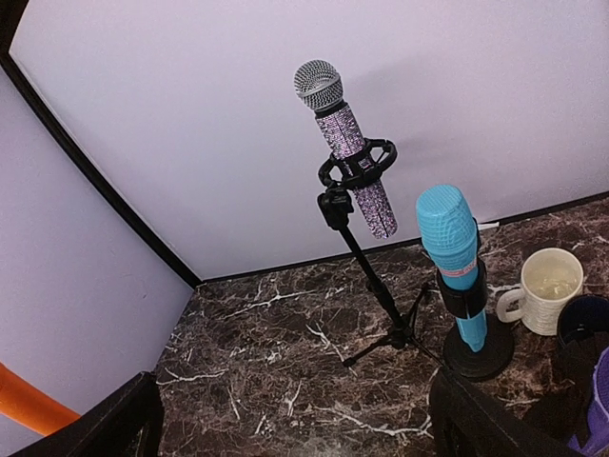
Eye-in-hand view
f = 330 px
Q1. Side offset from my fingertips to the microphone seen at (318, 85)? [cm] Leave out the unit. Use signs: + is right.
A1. +2.2

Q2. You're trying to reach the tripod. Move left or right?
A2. right

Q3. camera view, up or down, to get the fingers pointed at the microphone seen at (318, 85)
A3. up

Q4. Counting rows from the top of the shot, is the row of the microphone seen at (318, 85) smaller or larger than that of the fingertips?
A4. smaller

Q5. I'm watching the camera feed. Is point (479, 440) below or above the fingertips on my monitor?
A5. below

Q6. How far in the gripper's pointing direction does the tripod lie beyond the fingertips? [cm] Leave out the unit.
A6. 24.2

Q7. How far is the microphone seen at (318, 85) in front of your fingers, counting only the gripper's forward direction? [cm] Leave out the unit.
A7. 28.2

